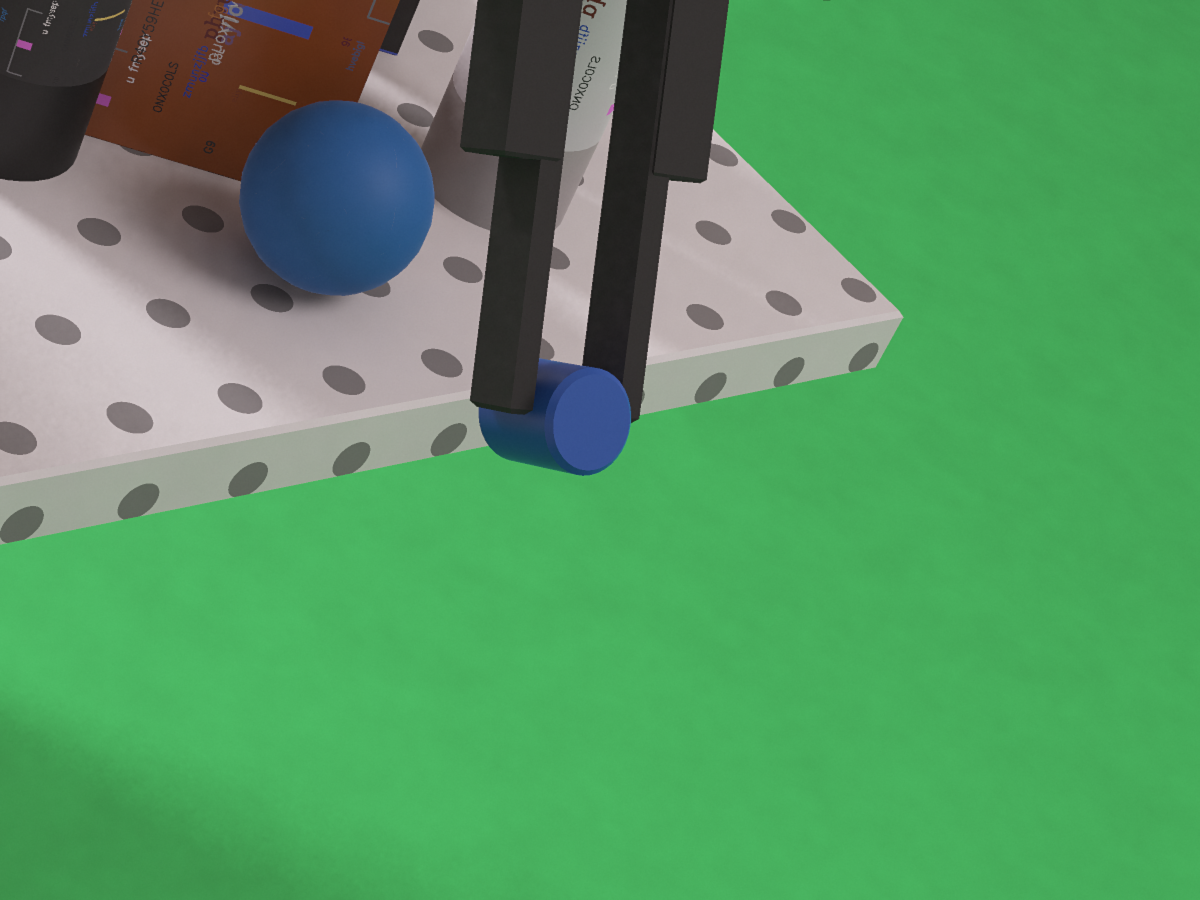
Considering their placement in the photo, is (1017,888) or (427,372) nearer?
(427,372)

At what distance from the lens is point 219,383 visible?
39.91 inches

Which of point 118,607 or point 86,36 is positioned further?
point 118,607

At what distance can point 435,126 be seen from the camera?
1.154 meters

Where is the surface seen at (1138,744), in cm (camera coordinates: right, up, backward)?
(43.1, -23.5, -248.0)

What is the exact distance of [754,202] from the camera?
1.247m

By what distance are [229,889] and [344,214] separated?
101.2 cm

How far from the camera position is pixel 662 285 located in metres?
1.170

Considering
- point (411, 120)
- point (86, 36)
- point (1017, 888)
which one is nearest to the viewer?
point (86, 36)

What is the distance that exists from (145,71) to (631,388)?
394 millimetres

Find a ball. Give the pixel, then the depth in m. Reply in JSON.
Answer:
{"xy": [336, 198], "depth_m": 1.031}

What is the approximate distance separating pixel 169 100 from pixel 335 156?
8.8cm

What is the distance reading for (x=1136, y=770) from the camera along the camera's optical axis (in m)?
2.451

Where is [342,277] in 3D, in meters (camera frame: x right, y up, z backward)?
(-0.087, 0.058, -1.046)

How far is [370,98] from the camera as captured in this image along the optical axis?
1193 millimetres

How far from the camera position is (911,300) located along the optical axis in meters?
2.895

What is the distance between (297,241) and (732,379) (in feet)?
0.683

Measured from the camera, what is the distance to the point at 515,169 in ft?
2.380
